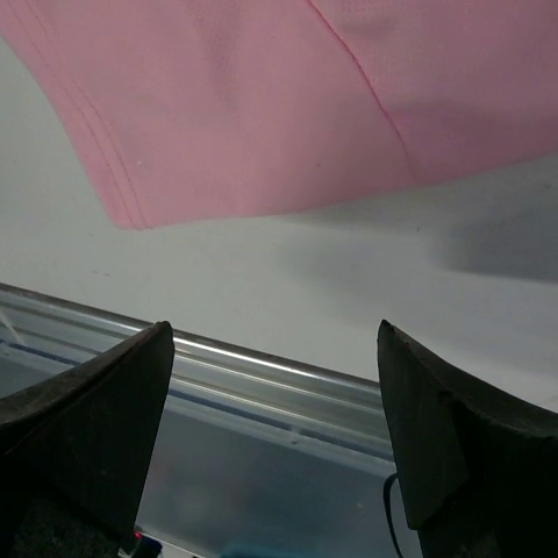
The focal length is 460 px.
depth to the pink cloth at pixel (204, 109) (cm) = 15
